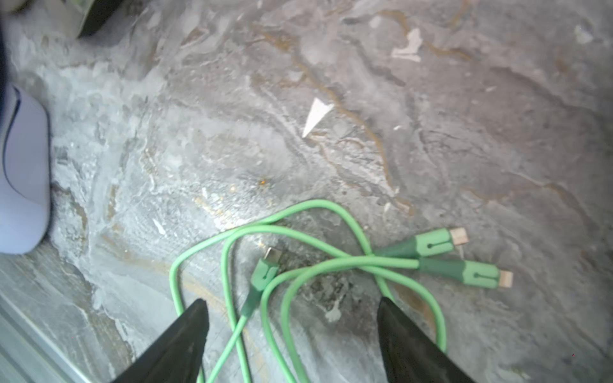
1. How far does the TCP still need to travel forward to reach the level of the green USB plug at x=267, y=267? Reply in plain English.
To be level with the green USB plug at x=267, y=267, the gripper must still advance 2.0 centimetres.
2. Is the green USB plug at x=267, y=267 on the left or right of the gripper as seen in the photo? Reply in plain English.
Horizontally, the green USB plug at x=267, y=267 is offset from the gripper to the left.
